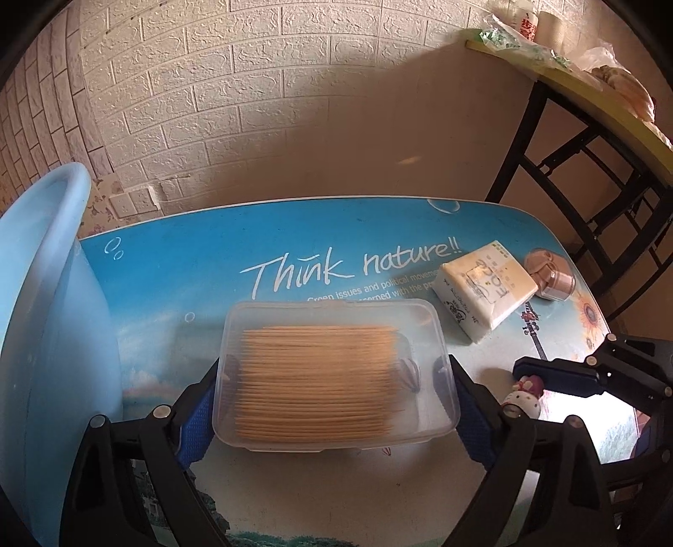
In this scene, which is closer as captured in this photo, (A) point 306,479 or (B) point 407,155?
(A) point 306,479

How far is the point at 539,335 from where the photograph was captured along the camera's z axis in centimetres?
13.6

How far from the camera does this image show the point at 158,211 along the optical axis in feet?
2.019

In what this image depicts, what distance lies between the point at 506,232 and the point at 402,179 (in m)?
0.515

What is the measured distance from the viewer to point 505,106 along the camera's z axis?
0.445m

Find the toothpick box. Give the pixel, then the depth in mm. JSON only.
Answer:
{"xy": [332, 372], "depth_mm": 93}

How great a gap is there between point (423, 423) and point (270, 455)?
0.222 ft

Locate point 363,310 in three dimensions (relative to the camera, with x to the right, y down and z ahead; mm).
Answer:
(12, 11, 113)

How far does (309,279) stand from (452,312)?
8.7cm

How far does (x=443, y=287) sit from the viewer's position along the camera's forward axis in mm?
142

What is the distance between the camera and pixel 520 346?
0.430ft

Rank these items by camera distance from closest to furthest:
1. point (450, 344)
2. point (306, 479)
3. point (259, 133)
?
point (306, 479) → point (450, 344) → point (259, 133)

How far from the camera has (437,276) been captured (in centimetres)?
14.5

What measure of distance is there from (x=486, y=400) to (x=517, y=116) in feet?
2.570

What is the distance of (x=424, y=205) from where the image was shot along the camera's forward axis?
208 millimetres

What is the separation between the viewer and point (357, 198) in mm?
206

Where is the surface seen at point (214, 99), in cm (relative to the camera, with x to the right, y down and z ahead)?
(-26.3, -40.4, 40.6)

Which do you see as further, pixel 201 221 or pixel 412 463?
pixel 201 221
